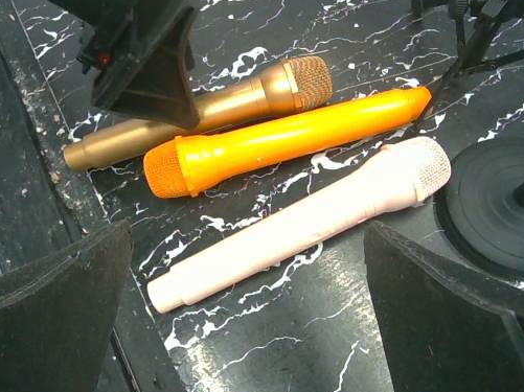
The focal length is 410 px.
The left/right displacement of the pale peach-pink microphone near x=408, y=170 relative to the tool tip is 0.111 m to the right.
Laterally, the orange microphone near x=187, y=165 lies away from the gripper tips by 0.045 m to the left.
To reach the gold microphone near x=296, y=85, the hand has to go right.
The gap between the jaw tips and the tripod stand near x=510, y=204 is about 0.235 m.
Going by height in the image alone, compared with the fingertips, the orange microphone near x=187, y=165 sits higher.
